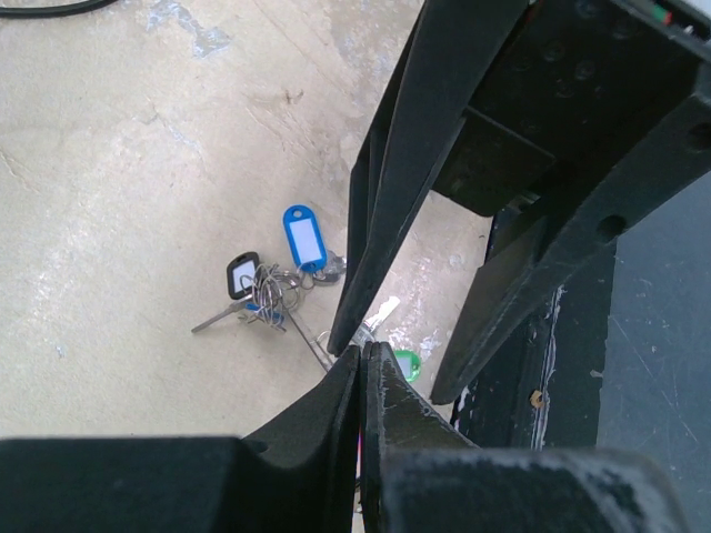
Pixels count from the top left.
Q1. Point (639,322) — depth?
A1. 373 millimeters

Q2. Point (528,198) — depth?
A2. 166 millimeters

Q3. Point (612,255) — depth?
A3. 385 millimeters

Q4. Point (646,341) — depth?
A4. 370 millimeters

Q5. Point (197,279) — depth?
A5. 305 millimeters

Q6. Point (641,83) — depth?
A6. 113 millimeters

